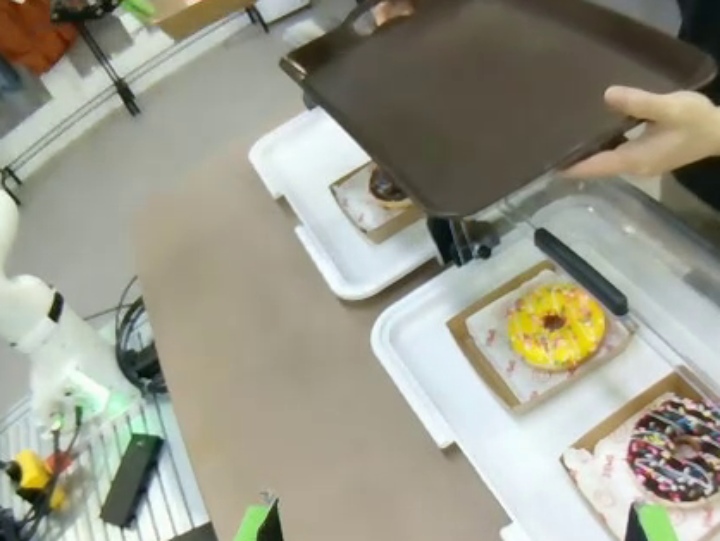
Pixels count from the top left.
Which side should I shove the sprinkled donut @ x=684, y=445 from, right or left, so it slides out of the frame across the closer side edge?
=> left
After rotating the image a quarter turn to the right, would the yellow donut @ x=557, y=324 sit above or below the sprinkled donut @ x=684, y=445?
=> above
Suppose a sheet of paper hides the photo's right half. Would most of the cardboard tray @ x=681, y=381 be hidden?
=> yes
Between the yellow donut @ x=557, y=324 and the image centre, which has the smaller pixel x-coordinate, the centre or the object?
=> the centre
